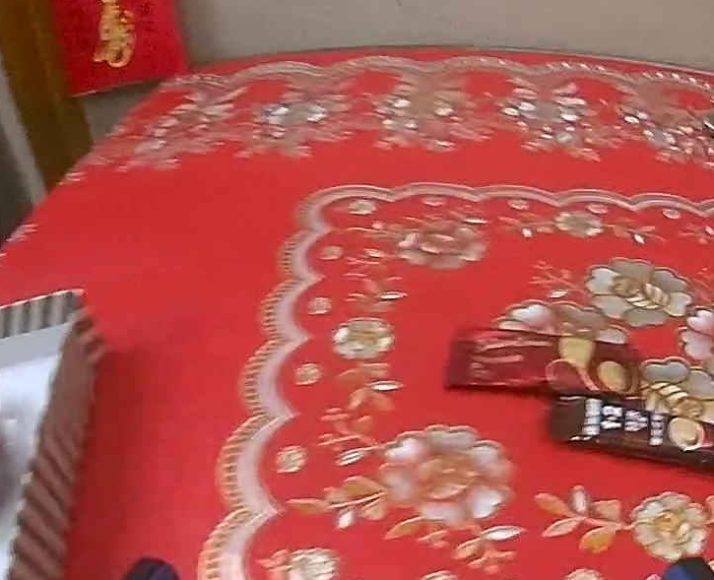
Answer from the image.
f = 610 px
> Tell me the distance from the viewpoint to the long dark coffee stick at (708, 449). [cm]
19.8 cm
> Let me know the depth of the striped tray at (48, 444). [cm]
20.5 cm
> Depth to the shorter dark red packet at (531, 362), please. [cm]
24.1 cm
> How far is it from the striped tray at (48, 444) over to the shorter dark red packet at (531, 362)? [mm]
197 mm
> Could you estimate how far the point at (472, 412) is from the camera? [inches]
9.3 in
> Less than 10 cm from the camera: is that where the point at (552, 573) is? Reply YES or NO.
NO
